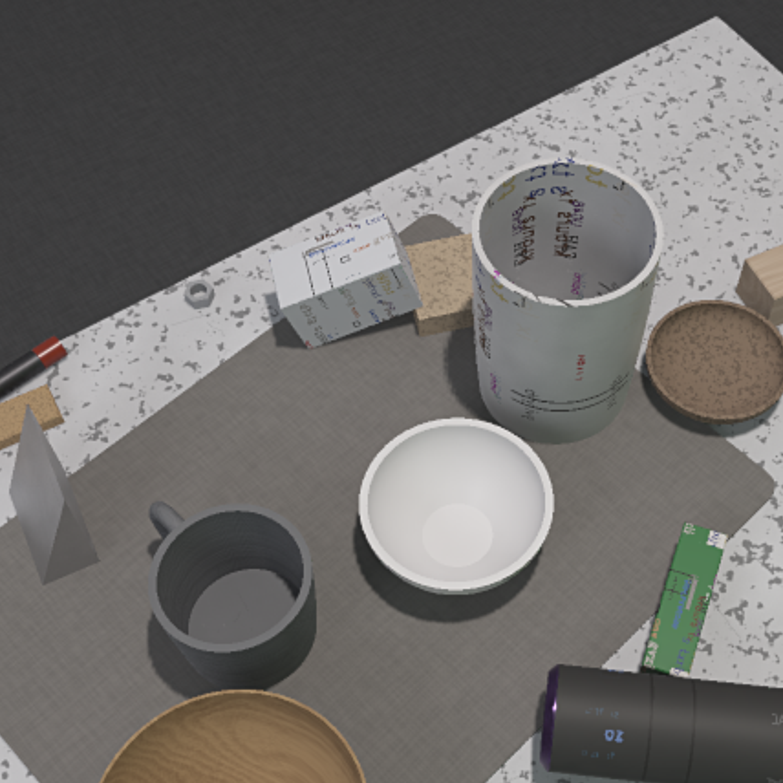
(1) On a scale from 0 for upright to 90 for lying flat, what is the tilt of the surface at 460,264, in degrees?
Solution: 90°
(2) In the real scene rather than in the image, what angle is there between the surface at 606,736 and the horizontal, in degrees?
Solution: 33°
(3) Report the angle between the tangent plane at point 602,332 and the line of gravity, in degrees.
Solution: 0°
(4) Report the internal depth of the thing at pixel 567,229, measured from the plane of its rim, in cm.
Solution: 13.7 cm
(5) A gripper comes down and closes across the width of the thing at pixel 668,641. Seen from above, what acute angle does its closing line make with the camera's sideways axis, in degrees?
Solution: 26°
